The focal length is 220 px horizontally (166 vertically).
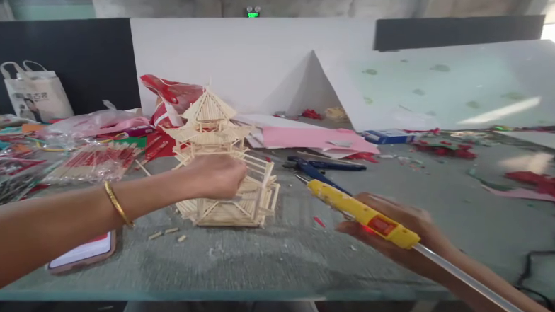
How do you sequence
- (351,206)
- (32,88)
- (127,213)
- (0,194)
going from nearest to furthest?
(127,213)
(351,206)
(0,194)
(32,88)

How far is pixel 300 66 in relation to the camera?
1058 mm

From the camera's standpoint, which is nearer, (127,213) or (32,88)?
(127,213)

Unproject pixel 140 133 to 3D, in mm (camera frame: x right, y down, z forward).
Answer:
(-502, -103, 731)

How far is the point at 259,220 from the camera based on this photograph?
39.3 centimetres

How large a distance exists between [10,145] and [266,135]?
33.69 inches

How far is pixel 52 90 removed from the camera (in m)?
0.72

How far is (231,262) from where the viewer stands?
1.053 ft

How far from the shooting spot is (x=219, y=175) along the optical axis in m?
0.24

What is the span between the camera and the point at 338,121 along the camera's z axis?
108.5 cm

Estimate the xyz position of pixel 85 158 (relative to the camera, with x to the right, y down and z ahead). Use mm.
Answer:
(-488, 19, 480)

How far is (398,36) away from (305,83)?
0.51 meters

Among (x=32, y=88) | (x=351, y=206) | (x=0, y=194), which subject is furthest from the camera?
(x=32, y=88)

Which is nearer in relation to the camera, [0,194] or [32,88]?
[0,194]

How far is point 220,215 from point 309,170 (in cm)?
27.1

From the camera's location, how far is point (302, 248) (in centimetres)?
36.9

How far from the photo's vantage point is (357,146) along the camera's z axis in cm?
70.5

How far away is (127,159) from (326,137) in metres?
0.59

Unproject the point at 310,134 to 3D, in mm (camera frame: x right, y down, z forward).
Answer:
(100, -92, 768)

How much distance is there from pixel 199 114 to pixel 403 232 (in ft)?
1.36

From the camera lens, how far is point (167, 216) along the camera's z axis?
1.238 ft

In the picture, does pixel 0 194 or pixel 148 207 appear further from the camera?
pixel 0 194

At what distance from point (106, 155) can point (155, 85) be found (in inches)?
14.07
